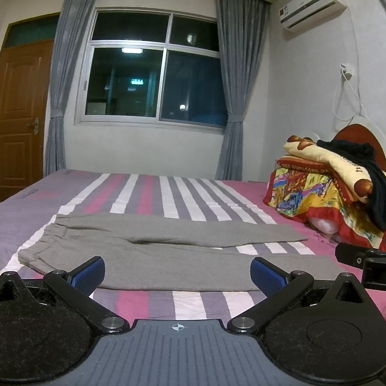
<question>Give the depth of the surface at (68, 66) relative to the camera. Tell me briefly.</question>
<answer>163.5cm or so.</answer>
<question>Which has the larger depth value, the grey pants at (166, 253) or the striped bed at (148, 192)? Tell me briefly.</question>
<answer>The striped bed is further.</answer>
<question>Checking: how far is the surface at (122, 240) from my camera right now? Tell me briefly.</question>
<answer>It's about 55.8cm away.</answer>
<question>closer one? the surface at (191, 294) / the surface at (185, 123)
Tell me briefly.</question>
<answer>The surface at (191, 294) is nearer.</answer>
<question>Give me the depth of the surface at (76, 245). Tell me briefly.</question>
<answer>Depth: 49.0cm.</answer>
